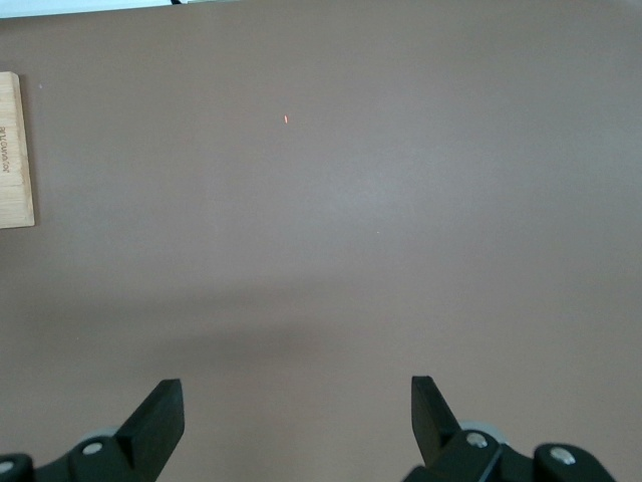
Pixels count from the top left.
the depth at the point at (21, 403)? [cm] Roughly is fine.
64
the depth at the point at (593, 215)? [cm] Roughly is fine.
63
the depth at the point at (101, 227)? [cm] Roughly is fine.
63
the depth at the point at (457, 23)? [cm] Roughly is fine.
61
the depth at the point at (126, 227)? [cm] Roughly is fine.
63
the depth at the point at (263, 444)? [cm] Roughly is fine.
64
